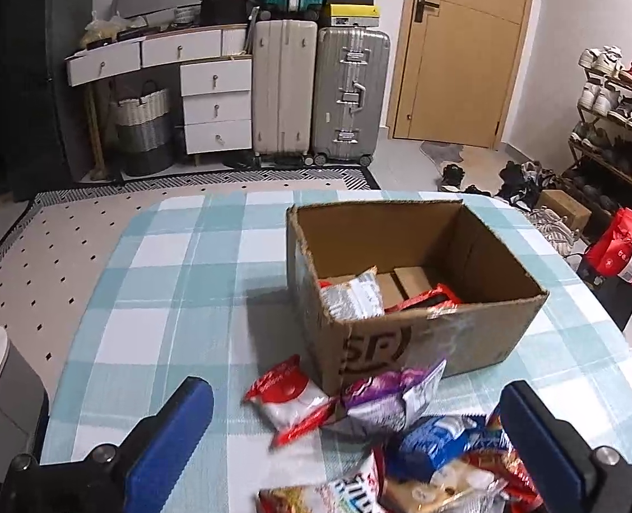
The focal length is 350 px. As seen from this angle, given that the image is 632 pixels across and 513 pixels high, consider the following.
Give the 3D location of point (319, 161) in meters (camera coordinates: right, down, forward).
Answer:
(0.013, -0.554, 1.956)

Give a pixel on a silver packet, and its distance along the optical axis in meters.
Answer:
[353,293], 0.310 meters

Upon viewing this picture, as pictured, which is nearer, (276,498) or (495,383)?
(276,498)

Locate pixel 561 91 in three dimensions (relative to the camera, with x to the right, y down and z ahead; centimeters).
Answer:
(189.0, -139.5, 201.5)

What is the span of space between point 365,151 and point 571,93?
1758 mm

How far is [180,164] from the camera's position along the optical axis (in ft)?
6.349

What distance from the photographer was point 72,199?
1628mm

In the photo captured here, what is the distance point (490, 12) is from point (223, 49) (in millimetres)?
2156

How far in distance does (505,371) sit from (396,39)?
258.8 cm

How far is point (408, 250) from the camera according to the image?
0.406m

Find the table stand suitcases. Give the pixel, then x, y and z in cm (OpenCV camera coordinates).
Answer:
(319, 92), at (-0.1, -89.6, 174.1)

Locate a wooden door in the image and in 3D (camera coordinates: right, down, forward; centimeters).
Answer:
[465, 37], at (113.1, -181.2, 218.8)

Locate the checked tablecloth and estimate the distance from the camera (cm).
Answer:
(169, 288), 40.4 cm

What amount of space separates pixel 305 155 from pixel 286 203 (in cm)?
146.1

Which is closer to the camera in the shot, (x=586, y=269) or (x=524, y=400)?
(x=524, y=400)

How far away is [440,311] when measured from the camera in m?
0.238

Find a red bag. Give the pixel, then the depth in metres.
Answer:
(626, 252), 0.796 metres

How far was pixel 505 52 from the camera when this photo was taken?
2290mm

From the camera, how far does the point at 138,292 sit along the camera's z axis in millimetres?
394

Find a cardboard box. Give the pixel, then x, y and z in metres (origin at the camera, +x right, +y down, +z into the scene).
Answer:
(422, 343), at (0.082, 0.067, 0.253)

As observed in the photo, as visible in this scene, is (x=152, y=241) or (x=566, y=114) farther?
(x=566, y=114)

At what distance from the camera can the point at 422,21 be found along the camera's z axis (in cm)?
208.6

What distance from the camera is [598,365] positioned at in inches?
12.38
